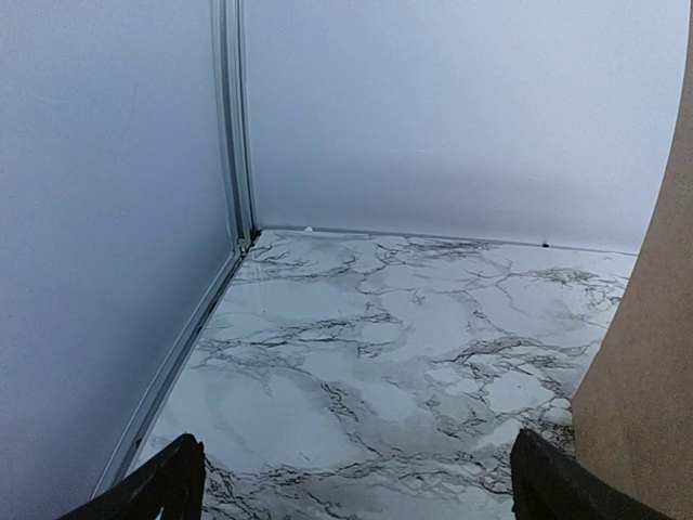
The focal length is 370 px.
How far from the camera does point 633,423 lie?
0.142m

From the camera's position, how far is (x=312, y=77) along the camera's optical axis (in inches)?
15.92

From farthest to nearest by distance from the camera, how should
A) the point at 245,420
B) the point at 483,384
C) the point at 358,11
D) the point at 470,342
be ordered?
1. the point at 358,11
2. the point at 470,342
3. the point at 483,384
4. the point at 245,420

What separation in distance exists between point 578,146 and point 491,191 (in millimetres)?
142

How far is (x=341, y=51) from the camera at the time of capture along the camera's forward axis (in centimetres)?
38.5

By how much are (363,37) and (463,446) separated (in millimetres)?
425

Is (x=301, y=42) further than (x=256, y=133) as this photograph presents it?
No

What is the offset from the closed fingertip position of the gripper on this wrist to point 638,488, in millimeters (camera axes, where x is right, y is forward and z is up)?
(142, 28, -57)

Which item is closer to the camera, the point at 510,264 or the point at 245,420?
the point at 245,420

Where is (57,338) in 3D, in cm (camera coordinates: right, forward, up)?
(-19.7, 18.7, -4.8)

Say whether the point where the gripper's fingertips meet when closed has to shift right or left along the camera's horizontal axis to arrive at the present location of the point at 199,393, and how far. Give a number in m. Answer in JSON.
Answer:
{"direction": "left", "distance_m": 0.116}

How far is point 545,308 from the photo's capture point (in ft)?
1.112

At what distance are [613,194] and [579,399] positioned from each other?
36.3cm

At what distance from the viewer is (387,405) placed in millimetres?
247

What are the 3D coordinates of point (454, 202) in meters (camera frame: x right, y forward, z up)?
(0.136, 0.474, 0.087)

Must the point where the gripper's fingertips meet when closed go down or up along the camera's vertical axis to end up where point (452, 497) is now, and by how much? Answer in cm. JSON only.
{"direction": "down", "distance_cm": 8.5}

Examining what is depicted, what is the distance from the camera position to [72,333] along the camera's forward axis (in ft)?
0.659

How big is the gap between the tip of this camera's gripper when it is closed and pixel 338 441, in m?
0.143

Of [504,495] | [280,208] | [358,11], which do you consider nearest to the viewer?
[504,495]

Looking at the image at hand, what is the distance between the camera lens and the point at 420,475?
0.200m

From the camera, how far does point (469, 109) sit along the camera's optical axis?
1.336ft

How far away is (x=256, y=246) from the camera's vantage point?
43.6 cm

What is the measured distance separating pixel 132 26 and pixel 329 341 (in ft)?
1.045

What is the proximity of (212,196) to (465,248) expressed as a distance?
31.7 centimetres

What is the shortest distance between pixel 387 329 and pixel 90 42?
0.334 metres

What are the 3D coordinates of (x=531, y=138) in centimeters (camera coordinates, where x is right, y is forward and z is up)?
(23.0, 41.4, 16.6)

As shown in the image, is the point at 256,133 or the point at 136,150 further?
the point at 256,133
